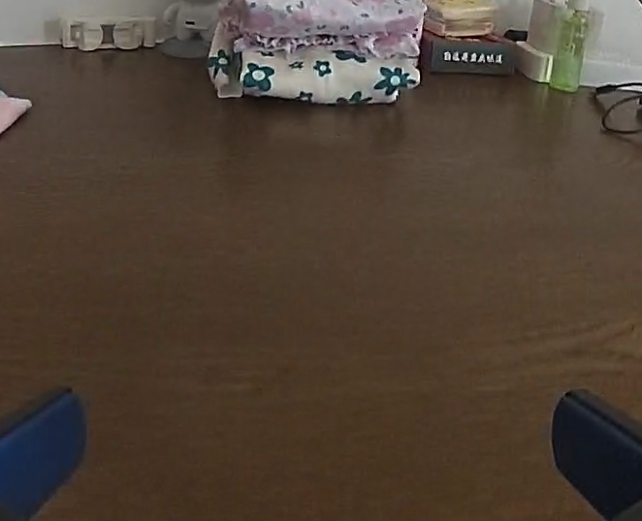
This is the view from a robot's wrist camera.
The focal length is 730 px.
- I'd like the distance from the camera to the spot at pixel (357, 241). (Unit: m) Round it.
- Approximately 0.38 m.
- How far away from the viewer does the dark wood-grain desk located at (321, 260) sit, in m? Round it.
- It's roughly 0.36 m from the lens.
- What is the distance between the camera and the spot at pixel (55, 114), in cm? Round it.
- The spot at pixel (55, 114) sits about 53 cm away.
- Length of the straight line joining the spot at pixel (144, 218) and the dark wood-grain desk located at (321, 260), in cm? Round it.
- Best guess: 10 cm.
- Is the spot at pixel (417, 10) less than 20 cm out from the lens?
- no
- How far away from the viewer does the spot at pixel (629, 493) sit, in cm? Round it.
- 10 cm from the camera.
